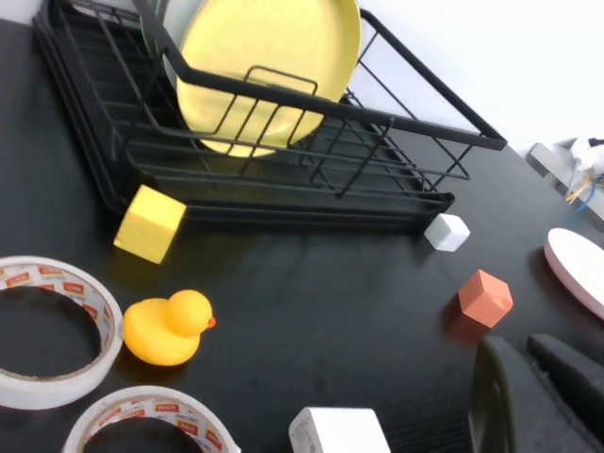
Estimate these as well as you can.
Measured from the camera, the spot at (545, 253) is 82 cm away.
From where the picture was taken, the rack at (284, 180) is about 57 cm away.
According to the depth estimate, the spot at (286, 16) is 52 cm from the camera.
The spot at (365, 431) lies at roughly 36 cm from the camera.
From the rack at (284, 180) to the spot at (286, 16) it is 15 cm.
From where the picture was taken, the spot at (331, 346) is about 45 cm away.
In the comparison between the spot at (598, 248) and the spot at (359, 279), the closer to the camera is the spot at (359, 279).
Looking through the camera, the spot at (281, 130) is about 58 cm away.
